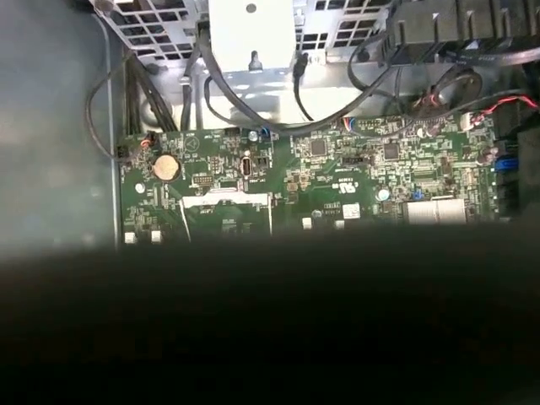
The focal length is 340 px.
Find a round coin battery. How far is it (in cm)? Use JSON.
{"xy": [166, 167], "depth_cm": 26.5}
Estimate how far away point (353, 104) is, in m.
0.256
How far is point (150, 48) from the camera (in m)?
0.260
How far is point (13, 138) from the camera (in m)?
0.156
